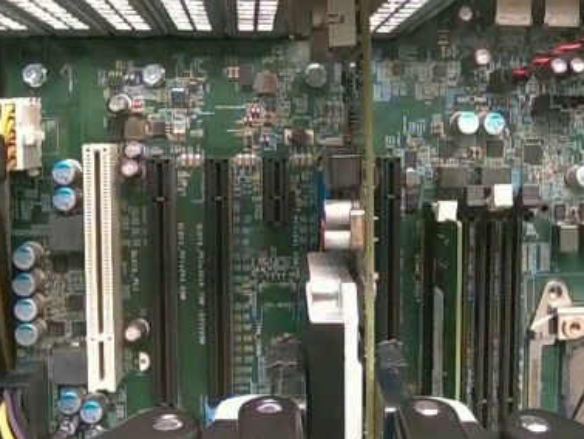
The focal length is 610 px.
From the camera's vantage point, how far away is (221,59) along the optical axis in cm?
21.7

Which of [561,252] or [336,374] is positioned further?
[561,252]

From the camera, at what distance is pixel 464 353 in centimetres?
23.3

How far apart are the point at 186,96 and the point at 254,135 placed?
0.092 ft

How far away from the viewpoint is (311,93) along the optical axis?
0.221 m

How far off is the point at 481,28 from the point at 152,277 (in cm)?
15.2

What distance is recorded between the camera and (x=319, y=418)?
0.133 metres

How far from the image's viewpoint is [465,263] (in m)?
0.229

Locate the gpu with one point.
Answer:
(332, 326)

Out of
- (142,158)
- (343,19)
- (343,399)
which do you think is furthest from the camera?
(142,158)

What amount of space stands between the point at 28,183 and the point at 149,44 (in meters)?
0.066

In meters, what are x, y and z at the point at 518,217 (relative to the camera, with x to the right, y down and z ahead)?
(0.082, -0.001, 0.219)

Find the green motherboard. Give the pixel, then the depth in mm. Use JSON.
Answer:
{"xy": [255, 110], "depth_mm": 220}

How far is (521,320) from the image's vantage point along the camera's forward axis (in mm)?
236

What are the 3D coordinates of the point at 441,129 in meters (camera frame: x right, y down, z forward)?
(0.056, -0.034, 0.225)

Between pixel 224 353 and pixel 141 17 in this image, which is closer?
pixel 141 17

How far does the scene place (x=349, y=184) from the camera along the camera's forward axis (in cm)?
17.0

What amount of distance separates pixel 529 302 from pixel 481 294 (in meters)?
0.021

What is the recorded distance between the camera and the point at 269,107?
8.69 inches
